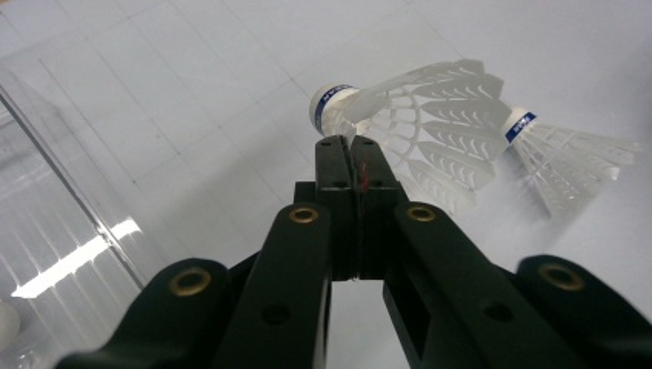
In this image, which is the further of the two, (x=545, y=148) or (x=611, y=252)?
(x=611, y=252)

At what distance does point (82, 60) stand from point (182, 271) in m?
0.220

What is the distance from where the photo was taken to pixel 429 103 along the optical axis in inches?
5.67

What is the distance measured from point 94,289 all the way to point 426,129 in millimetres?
187

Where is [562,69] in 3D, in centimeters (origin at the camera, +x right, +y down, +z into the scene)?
(19.6, -9.6, 27.5)

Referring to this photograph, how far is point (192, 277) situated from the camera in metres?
0.062

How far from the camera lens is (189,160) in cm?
20.3

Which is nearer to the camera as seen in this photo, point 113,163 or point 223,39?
point 113,163

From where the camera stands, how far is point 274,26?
9.56 inches

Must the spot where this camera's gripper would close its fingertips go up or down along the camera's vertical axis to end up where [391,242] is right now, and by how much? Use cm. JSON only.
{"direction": "down", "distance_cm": 1.9}

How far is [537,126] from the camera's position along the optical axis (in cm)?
21.9

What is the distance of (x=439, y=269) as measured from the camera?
2.45 inches

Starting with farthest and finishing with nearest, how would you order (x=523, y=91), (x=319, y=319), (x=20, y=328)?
(x=523, y=91)
(x=20, y=328)
(x=319, y=319)

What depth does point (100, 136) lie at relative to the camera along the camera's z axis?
0.654ft

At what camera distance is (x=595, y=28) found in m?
0.293

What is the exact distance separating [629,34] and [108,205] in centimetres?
43.6

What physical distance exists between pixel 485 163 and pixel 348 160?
8.1cm

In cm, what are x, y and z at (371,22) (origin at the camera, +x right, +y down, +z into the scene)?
(3.5, -12.6, 25.8)

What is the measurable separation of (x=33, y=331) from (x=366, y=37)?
270mm

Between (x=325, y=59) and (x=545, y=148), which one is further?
(x=325, y=59)

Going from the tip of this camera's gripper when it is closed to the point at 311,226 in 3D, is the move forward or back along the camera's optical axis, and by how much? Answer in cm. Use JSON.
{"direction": "back", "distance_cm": 3.2}

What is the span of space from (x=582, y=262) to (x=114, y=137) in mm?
313

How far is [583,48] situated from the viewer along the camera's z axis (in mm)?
285

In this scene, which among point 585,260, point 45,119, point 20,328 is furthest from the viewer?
point 585,260

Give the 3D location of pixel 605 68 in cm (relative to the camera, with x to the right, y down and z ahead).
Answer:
(23.8, -10.0, 28.3)

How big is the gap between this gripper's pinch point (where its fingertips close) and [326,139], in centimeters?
2.7

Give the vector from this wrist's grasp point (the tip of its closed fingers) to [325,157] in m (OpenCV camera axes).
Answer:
(-0.005, -0.004, 0.000)
